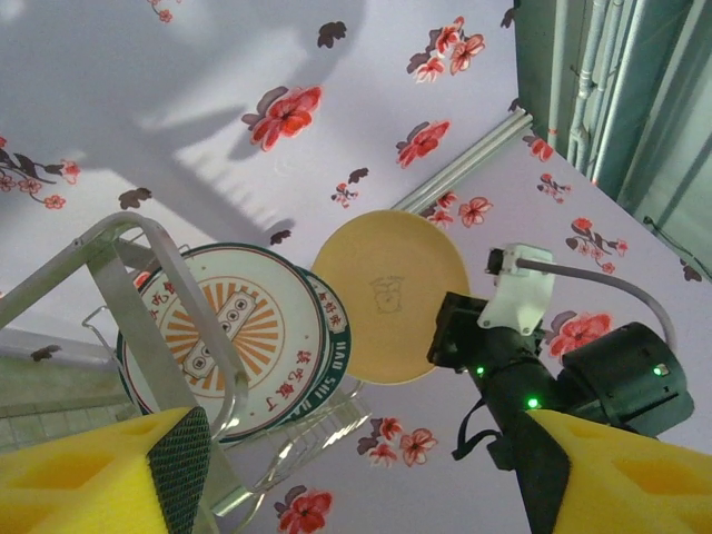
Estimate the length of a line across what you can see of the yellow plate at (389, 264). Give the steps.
Real size ~ 18.9 cm
Edge pixels: (369, 214), (425, 373)
Apparent size = sqrt((425 - 369)**2 + (373 - 214)**2) = 169 px
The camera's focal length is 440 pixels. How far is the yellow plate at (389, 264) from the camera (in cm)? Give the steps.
Distance = focal length * real size / apparent size = 440 * 18.9 / 169 = 49.2 cm
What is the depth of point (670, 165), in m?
3.67
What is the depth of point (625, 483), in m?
0.06
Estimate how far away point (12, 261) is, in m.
0.54
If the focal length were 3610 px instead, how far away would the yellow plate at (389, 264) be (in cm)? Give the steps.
Distance = focal length * real size / apparent size = 3610 * 18.9 / 169 = 403.7 cm
